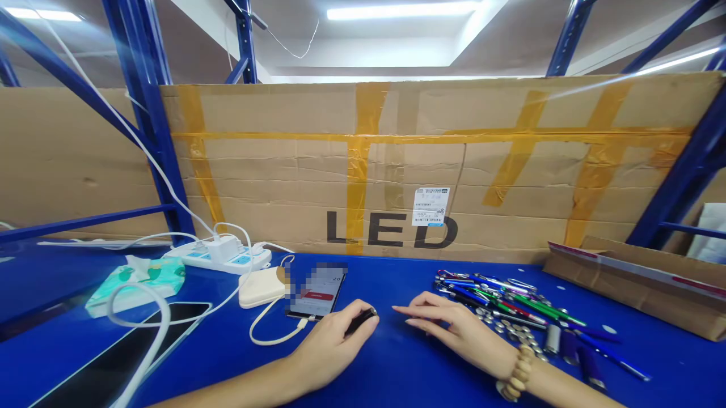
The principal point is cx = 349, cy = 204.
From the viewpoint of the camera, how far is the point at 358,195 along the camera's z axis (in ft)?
1.433

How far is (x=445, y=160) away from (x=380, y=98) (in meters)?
0.222

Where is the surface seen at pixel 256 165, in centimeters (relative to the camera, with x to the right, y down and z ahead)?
(-22.1, -12.3, 42.6)

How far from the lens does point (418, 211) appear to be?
441 millimetres

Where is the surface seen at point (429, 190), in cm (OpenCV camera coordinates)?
(18.8, -4.3, 41.8)

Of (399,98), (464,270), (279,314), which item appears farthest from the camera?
(464,270)

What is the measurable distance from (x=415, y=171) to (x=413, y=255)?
295 mm

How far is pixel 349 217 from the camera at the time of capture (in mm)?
462

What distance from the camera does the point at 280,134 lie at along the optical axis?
40.4 centimetres

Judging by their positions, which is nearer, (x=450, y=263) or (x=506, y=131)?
(x=506, y=131)

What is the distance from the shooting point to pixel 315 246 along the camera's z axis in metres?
0.500

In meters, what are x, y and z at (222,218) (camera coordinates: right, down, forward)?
(-0.346, 0.049, 0.489)

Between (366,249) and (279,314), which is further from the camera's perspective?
(366,249)

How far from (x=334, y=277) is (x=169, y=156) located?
52.4 cm

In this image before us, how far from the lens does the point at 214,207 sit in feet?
1.566

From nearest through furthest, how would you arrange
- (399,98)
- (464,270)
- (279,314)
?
(279,314)
(399,98)
(464,270)

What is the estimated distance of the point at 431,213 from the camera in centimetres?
44.1

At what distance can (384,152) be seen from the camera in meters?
0.399

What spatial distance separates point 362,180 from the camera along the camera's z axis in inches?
16.56

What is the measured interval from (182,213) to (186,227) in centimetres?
5.2

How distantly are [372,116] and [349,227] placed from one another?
0.348 meters

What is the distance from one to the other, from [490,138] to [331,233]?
46.0 cm

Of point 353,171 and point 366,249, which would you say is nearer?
point 353,171
